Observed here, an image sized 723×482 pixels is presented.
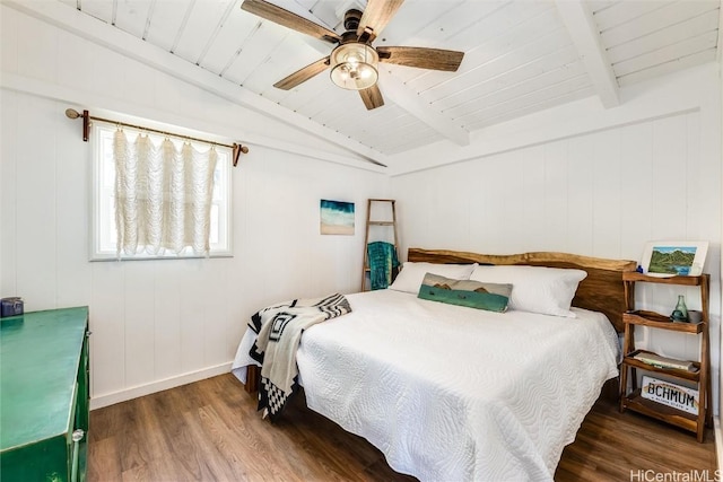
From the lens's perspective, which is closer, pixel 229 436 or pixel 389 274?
pixel 229 436

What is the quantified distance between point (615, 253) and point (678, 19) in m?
1.52

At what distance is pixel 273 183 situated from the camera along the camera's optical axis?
315cm

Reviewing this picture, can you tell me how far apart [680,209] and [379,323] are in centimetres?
222

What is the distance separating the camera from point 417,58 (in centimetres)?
178

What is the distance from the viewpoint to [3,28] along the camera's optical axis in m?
1.95

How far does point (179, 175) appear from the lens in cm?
254

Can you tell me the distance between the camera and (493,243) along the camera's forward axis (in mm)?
3191

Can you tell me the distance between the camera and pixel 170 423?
81.0 inches

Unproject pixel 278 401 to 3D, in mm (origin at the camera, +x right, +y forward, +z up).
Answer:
(-511, 1965, -987)

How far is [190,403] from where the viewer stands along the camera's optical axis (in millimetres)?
2314

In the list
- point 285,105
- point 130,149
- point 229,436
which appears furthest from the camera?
point 285,105

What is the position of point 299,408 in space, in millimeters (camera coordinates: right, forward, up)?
(-434, 2252, -1179)

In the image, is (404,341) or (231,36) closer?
(404,341)

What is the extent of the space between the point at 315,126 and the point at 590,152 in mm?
2502

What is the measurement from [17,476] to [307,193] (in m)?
2.97

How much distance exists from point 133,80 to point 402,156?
2.73 meters

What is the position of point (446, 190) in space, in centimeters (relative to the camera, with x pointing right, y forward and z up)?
(96, 358, 57)

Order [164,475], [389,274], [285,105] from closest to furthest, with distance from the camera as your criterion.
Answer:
[164,475] < [285,105] < [389,274]

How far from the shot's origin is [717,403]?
2.01 meters

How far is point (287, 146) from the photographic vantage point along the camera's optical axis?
3.18m

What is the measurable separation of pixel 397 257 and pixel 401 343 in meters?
2.36

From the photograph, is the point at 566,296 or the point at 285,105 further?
the point at 285,105
